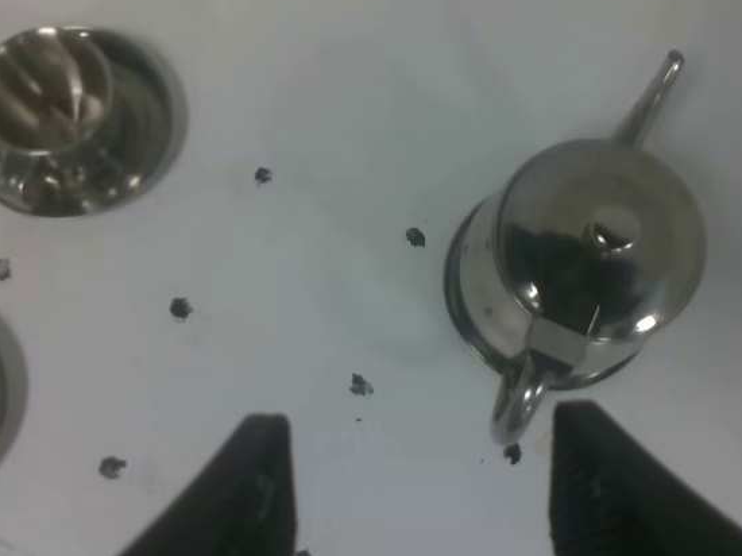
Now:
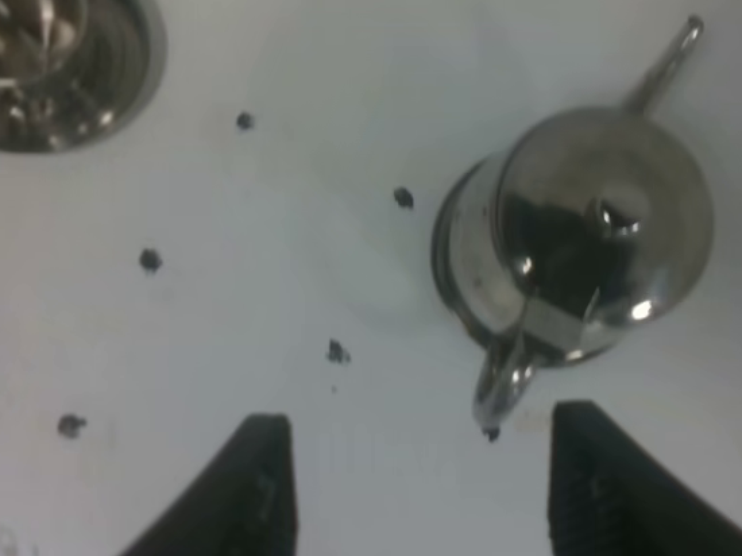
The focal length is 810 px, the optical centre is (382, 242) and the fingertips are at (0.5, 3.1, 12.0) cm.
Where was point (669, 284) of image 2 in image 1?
[668, 298]
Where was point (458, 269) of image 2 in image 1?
[469, 300]
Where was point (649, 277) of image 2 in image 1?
[649, 293]
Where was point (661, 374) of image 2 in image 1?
[675, 391]
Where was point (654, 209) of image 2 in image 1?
[646, 229]
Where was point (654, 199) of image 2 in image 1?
[645, 220]
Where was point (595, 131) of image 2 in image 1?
[587, 162]
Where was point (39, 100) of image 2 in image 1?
[72, 168]
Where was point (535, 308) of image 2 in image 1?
[540, 327]
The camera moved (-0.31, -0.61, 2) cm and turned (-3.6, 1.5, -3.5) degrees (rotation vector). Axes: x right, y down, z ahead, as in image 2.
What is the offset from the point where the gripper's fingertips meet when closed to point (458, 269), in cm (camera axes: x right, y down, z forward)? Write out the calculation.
Same point in image 1: (469, 300)
Lens distortion: small
Without the rotation = (469, 300) rotated by (3.6, -1.5, 3.5) degrees = (445, 253)
Disparity in y = 253 − 269 = -16 px
Pixels from centre = 253 − 242 = 11 px
Depth = (focal length × move down − pixels from centre × move ahead) ÷ disparity = (810 × (-0.61) − 11 × 2) ÷ (-16) = (-494.1 − 22) ÷ (-16) = -516.1 ÷ (-16) = 32.3 cm
Right of the camera = (x − centre x) × depth ÷ focal length = (458 − 382) × 32.3 ÷ 810 = 3.0 cm
Down from the camera = (y − centre y) × depth ÷ focal length = (269 − 242) × 32.3 ÷ 810 = 1.1 cm
From the fingertips = (right, down, depth) − fingertips = (3.0, 1.1, 32.3) − (0.5, 3.1, 12.0) = (2.5, -2.0, 20.3) cm
If I closed now, would that point be between the fingertips? no
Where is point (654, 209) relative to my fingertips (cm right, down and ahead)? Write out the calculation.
Same point in image 1: (646, 229)
Lens distortion: small
Without the rotation = (646, 229) rotated by (3.6, -1.5, 3.5) degrees = (625, 194)
Disparity in x = 625 − 654 = -29 px
Pixels from centre = 625 − 382 = 243 px
Depth = (focal length × move right − pixels from centre × move ahead) ÷ disparity = (810 × (-0.31) − 243 × 2) ÷ (-29) = (-251.1 − 486) ÷ (-29) = -737.1 ÷ (-29) = 25.4 cm
Right of the camera = (x − centre x) × depth ÷ focal length = (654 − 382) × 25.4 ÷ 810 = 8.5 cm
Down from the camera = (y − centre y) × depth ÷ focal length = (209 − 242) × 25.4 ÷ 810 = -1.0 cm
From the fingertips = (right, down, depth) − fingertips = (8.5, -1.0, 25.4) − (0.5, 3.1, 12.0) = (8.0, -4.1, 13.4) cm
If I closed now, would that point be between the fingertips? no
